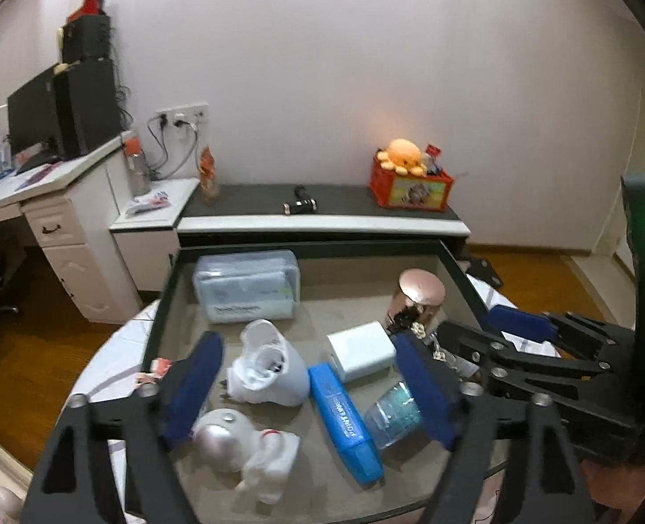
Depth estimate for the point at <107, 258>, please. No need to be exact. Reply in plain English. The point at <107, 258> sits about 81 centimeters away.
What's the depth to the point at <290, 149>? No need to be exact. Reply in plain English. 112 centimeters from the camera.
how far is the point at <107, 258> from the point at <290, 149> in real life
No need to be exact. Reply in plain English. Looks like 90 centimeters.
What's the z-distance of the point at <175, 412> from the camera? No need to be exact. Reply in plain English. Its depth is about 6 centimeters.
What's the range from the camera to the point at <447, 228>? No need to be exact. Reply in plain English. I'd estimate 104 centimeters.
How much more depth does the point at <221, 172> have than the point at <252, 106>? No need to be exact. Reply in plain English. Something like 17 centimeters.
